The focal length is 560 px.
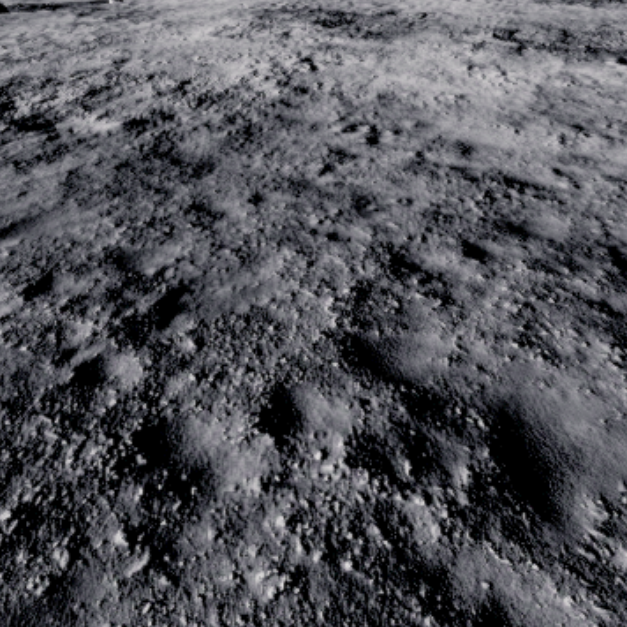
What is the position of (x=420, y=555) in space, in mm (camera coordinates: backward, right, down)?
(-3842, 666, 1487)

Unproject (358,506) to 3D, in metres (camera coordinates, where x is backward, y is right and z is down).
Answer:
(-4.18, 0.31, 1.30)

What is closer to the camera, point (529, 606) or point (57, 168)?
point (529, 606)

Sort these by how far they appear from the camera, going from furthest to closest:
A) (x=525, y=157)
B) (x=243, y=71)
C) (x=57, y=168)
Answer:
(x=243, y=71) → (x=57, y=168) → (x=525, y=157)

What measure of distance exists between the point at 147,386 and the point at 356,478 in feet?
7.18

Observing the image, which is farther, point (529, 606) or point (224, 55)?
point (224, 55)

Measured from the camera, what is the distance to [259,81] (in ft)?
65.4

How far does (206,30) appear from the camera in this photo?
35427 mm

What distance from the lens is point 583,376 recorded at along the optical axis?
5.37 metres

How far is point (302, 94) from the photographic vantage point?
700 inches

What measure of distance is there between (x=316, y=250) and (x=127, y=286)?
259cm

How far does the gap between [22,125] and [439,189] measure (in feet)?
43.9

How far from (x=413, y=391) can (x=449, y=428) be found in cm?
53

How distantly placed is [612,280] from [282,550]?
17.4ft

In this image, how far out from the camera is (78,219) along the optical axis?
9365 mm

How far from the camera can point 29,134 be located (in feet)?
50.4

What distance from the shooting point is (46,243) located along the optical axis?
8.48 metres

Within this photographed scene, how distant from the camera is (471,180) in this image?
1044 centimetres

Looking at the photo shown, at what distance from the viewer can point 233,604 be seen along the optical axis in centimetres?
356

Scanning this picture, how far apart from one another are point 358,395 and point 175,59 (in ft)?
84.5

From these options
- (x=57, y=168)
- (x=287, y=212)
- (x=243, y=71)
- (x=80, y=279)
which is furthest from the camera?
(x=243, y=71)

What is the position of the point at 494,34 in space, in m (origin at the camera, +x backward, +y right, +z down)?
(-25.52, 8.68, -13.46)

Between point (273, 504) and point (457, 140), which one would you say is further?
point (457, 140)
